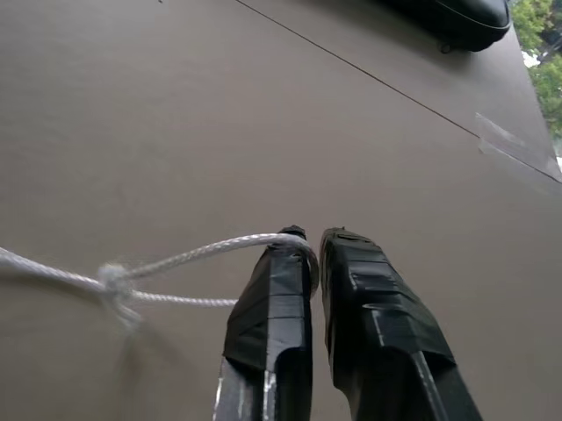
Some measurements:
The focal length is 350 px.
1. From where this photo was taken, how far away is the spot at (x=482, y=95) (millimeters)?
319 millimeters
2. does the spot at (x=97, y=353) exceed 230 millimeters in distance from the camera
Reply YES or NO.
NO
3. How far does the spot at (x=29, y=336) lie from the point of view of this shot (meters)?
0.105 meters
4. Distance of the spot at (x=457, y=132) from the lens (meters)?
0.270 meters
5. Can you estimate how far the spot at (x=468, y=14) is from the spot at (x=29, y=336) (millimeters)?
408 millimeters
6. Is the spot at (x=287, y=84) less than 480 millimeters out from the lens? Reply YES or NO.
YES
